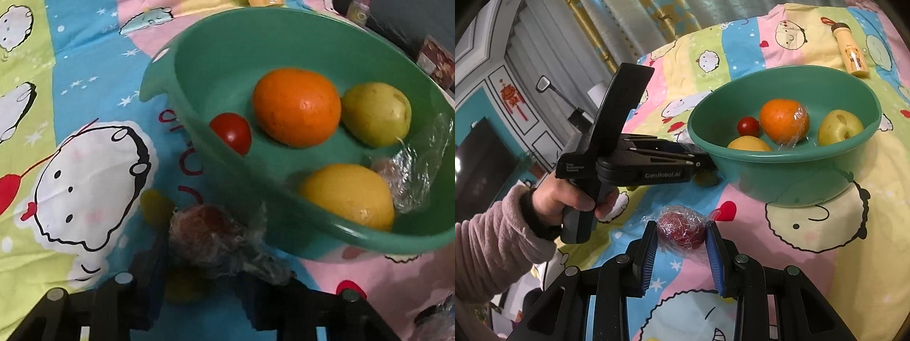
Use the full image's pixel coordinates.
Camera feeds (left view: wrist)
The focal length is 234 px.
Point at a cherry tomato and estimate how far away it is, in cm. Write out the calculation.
Pixel: (231, 133)
Edges: (218, 115), (249, 146)
Size in pixels = sqrt((249 - 218)^2 + (146 - 115)^2) = 44 px
True size: about 2.9 cm
Depth = focal length * true size / size in pixels = 234 * 2.9 / 44 = 15.4 cm
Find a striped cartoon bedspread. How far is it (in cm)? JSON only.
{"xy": [15, 118], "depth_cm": 19.7}
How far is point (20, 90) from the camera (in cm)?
23.1
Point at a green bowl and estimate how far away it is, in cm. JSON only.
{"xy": [319, 38], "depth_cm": 16.7}
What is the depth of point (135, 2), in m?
0.294
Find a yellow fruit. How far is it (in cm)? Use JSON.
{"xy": [349, 194], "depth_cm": 9.2}
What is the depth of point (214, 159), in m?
0.074
